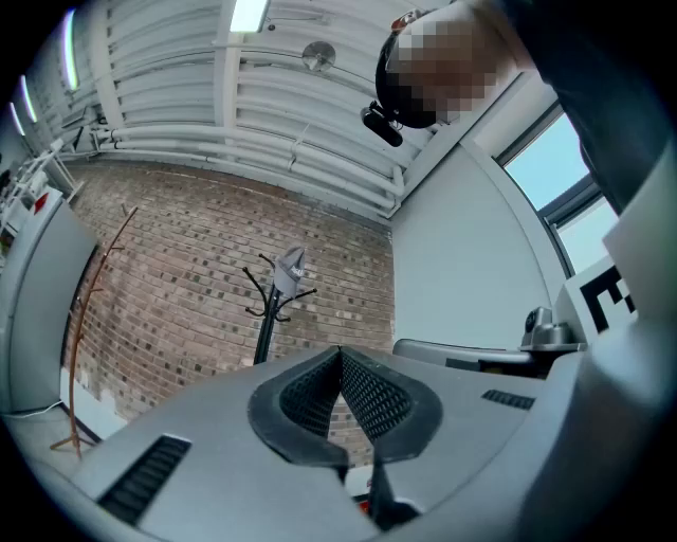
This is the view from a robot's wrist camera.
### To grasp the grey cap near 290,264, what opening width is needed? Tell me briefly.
It's about 10.9 cm across.

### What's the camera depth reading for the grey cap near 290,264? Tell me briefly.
The depth is 64.0 cm.

